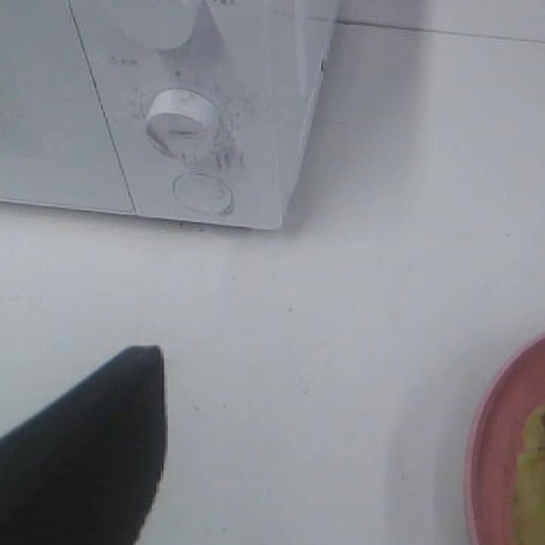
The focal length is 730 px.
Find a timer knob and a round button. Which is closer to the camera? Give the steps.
Timer knob: pixel (184, 123), depth: about 37.1 cm
Round button: pixel (155, 2), depth: about 31.8 cm
Comparison: 31.8 < 37.1
Closer: round button
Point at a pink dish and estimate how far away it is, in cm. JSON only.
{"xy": [529, 379], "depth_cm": 39.2}
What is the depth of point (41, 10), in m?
0.348
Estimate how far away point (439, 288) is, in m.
0.457
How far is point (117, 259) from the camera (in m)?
0.460
